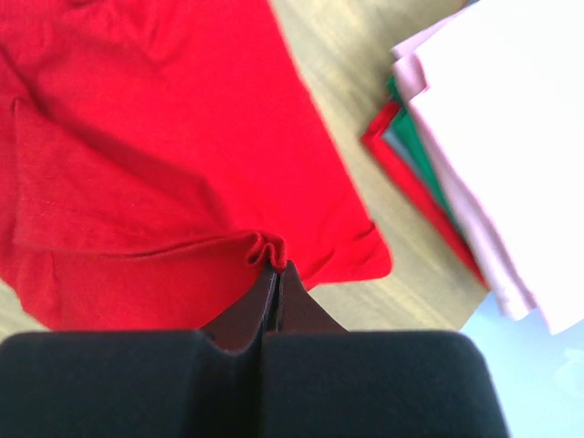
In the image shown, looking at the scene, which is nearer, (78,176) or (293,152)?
(78,176)

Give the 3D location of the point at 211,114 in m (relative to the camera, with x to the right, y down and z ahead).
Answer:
(-0.055, -0.071, 0.237)

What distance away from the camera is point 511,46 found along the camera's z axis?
0.689 feet

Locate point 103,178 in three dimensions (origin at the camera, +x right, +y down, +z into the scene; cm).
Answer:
(-11.5, -2.6, 21.4)

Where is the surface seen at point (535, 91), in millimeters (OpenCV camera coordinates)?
(149, -80, 220)

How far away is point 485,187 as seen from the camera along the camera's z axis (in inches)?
9.48

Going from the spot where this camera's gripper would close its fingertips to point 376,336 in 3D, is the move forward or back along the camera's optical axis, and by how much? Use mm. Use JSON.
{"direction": "back", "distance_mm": 116}

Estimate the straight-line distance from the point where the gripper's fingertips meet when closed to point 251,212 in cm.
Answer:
11.1

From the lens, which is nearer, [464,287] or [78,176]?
[78,176]

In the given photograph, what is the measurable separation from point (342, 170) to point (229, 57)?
0.370 feet

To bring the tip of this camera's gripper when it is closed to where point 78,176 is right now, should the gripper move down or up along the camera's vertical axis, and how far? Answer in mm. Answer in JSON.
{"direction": "up", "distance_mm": 46}

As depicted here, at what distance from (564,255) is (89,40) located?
351 millimetres

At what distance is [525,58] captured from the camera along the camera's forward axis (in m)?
0.21

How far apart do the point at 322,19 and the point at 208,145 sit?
12.2 centimetres

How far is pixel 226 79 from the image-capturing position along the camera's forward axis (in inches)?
9.26

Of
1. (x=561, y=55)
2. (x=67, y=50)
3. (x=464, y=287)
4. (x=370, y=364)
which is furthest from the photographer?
(x=464, y=287)

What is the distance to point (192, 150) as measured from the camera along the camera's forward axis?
0.23 metres

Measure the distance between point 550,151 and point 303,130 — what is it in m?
0.17

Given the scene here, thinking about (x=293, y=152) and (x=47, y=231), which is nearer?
(x=47, y=231)

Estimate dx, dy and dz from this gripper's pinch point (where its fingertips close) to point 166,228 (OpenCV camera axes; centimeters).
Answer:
(-7.4, -1.5, 7.6)

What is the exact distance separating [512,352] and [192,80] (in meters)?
0.40

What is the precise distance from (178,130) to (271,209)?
0.275ft

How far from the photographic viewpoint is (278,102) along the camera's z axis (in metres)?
0.25

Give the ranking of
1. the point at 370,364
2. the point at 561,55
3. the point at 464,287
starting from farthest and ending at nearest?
the point at 464,287, the point at 561,55, the point at 370,364

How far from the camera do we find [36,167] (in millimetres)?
199

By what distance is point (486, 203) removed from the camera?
24.6cm

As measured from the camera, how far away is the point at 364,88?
0.28 metres
